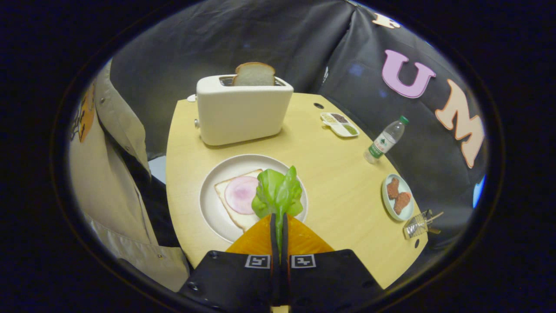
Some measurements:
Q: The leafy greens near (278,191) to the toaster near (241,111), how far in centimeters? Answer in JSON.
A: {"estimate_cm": 21.4}
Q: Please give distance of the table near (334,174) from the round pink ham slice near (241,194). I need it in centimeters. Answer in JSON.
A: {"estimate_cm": 25.7}
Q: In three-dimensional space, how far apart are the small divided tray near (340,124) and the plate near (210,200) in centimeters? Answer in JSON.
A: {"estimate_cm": 54.5}
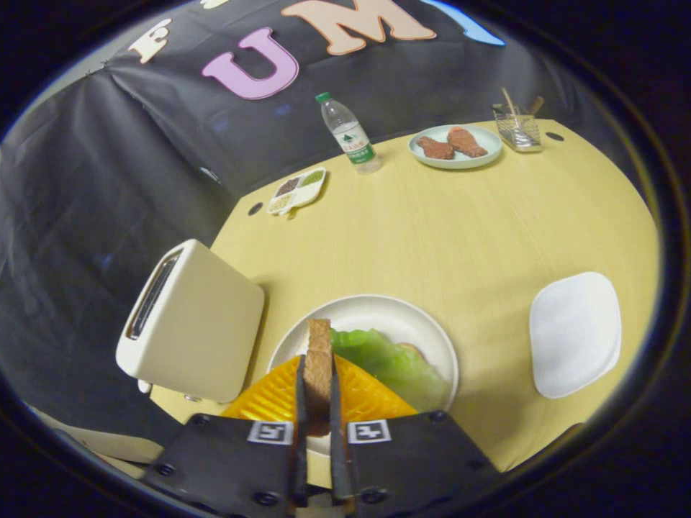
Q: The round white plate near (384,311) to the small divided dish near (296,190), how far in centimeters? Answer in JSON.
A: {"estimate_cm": 43.4}
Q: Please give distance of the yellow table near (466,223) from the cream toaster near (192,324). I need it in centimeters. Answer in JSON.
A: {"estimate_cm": 38.0}
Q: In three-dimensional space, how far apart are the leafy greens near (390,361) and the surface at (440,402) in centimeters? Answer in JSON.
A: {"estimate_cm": 6.8}
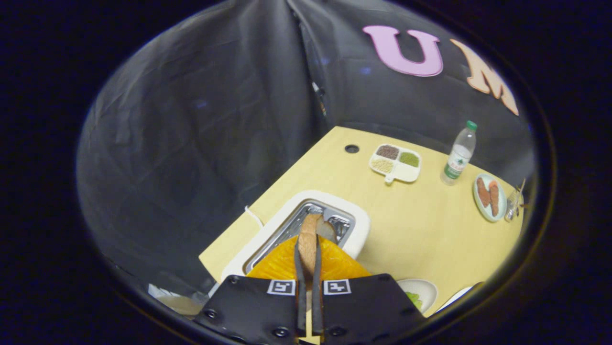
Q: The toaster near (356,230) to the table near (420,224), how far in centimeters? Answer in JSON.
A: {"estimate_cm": 25.0}
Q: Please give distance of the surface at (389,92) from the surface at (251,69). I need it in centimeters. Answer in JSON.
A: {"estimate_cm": 54.5}
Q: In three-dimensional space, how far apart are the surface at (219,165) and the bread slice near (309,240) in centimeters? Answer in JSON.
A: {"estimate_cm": 57.1}
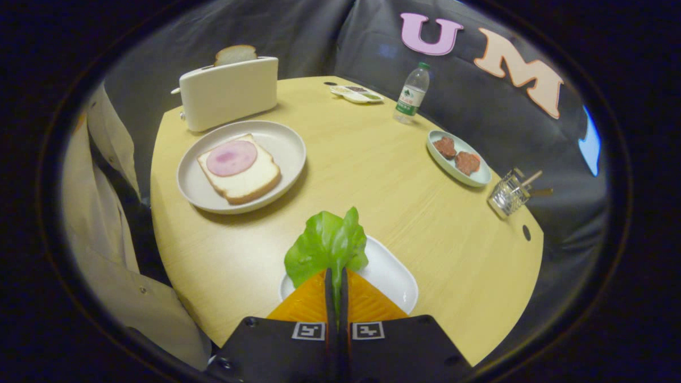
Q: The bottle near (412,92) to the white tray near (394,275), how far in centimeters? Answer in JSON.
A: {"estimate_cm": 48.5}
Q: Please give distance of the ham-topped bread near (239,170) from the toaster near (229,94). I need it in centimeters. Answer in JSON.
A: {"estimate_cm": 22.6}
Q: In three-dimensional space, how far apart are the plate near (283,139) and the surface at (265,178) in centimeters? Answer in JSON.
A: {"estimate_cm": 11.7}
